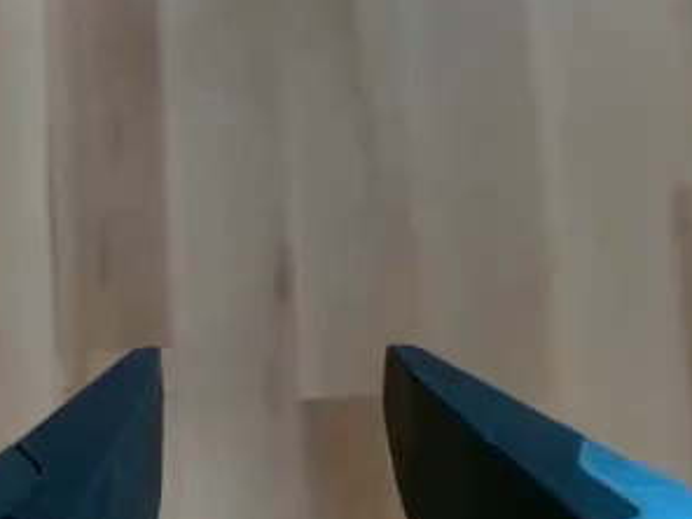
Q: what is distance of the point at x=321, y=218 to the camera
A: 273 mm
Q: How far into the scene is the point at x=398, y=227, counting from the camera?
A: 276 mm
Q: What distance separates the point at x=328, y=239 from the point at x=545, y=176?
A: 80 mm
